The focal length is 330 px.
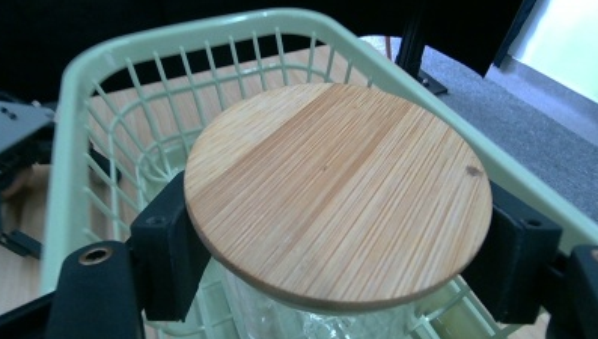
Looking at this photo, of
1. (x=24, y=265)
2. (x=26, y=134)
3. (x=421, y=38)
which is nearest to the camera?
(x=26, y=134)

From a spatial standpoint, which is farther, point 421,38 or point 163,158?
point 421,38

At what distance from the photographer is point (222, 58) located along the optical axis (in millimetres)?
1262

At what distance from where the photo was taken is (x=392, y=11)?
4.693 ft

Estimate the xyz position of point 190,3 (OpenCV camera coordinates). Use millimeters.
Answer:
(-370, -565, 1100)

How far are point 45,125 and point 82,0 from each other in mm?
899

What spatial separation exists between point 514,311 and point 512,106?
5.675 feet

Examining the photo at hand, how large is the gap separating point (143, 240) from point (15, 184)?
349mm

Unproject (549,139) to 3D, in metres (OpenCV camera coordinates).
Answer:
(1.026, -0.124, 1.341)

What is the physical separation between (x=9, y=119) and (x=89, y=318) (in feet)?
0.968

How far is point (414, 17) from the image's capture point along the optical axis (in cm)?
133.2

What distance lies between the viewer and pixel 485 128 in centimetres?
139.4

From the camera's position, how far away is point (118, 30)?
1051 mm

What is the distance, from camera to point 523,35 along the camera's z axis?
5.068ft

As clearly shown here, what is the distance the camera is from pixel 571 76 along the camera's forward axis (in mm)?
1423

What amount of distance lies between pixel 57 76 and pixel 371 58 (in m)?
1.191

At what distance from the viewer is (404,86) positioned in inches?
9.38

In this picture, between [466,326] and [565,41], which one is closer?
[466,326]

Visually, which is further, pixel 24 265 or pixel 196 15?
pixel 196 15

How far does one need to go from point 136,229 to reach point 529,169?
147.8 centimetres

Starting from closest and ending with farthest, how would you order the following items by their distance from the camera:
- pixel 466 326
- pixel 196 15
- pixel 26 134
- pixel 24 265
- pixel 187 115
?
1. pixel 466 326
2. pixel 26 134
3. pixel 24 265
4. pixel 187 115
5. pixel 196 15

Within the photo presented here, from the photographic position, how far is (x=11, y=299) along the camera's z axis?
0.280 m

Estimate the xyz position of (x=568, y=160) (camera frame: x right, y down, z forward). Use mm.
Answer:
(1042, -35, 1265)
